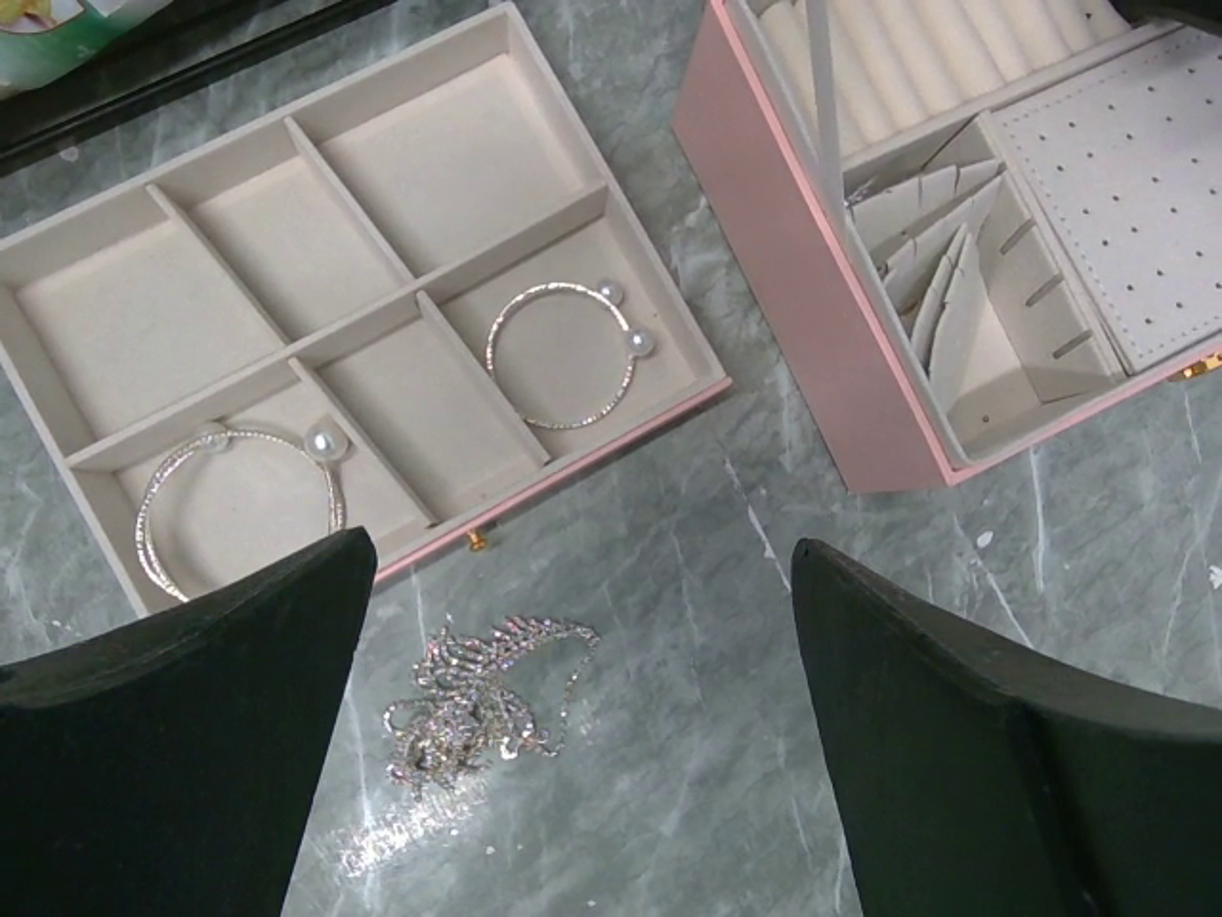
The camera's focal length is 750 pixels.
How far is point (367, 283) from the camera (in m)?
0.290
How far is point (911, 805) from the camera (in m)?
0.090
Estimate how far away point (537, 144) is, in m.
0.299
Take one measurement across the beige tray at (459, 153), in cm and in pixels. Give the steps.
Actual size ≈ 21.8 cm
Edge pixels: (63, 478), (615, 183)
Size in pixels = √((615 − 63)² + (478 − 183)²) = 626 px
